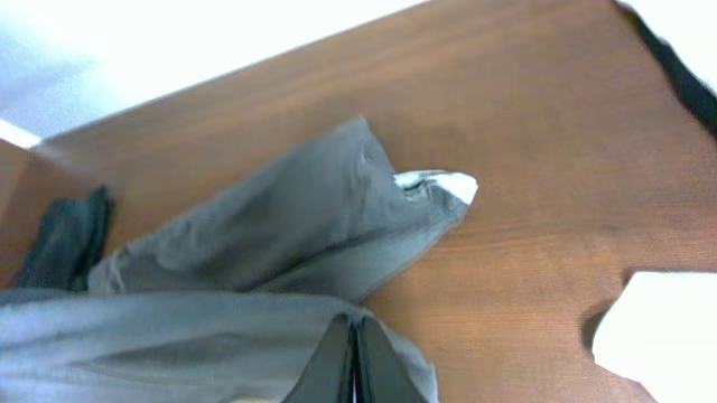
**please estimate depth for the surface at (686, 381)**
Approx. 27.4 cm

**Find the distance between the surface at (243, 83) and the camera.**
Approx. 68.7 cm

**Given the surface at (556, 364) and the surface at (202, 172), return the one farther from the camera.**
The surface at (202, 172)

